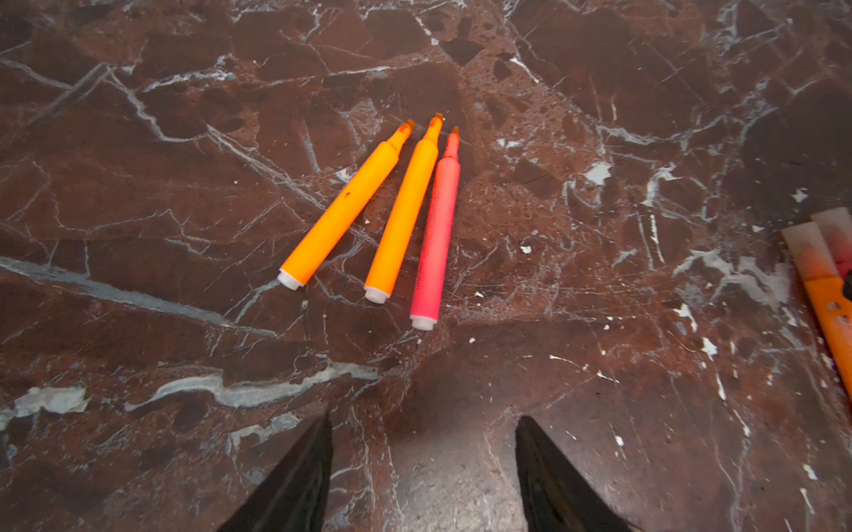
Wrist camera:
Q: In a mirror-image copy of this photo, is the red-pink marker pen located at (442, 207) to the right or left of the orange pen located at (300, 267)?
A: left
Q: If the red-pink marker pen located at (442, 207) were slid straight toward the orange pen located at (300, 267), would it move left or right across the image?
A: left
